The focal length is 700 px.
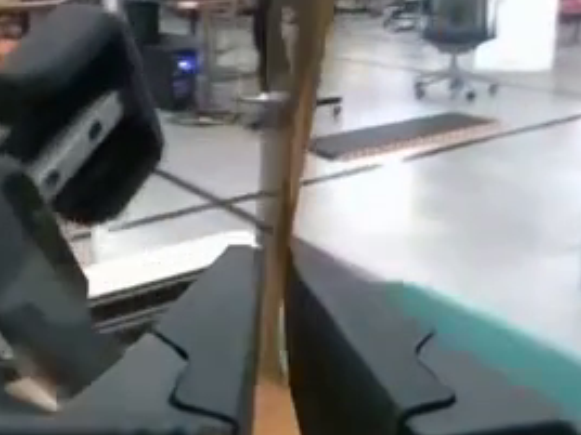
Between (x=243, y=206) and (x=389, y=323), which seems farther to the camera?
(x=243, y=206)

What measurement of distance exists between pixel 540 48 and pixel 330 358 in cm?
604.8

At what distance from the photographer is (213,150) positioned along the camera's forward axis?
14.325 ft

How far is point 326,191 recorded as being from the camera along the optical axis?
375.0 centimetres

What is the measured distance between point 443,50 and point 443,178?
6.948 feet

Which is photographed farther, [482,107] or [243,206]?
[482,107]

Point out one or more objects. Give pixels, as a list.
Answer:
- gold utensil (319, 20)

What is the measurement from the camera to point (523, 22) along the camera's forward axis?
564.8cm

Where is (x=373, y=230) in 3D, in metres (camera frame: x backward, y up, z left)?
(-3.248, -0.051, -0.364)

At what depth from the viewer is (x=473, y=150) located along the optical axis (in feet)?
14.37

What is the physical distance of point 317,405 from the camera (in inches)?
3.64

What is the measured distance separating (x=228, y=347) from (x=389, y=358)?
0.053 feet

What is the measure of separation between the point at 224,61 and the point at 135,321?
179.12 inches

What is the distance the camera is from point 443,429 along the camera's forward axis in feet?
0.20

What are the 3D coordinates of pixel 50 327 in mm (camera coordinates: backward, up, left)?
(-158, -25, 55)

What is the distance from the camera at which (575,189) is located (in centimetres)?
370.0

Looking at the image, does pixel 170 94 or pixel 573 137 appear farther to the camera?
pixel 170 94

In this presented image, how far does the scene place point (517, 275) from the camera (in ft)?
9.26
